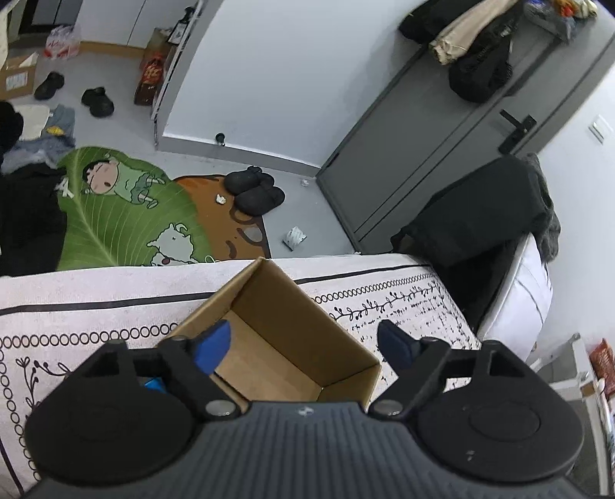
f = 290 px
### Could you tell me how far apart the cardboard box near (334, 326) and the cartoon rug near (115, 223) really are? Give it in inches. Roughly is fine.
32

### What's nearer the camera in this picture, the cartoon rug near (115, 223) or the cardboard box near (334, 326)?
cardboard box

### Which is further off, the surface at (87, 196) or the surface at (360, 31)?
surface at (360, 31)

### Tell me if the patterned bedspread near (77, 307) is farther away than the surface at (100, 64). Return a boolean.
false

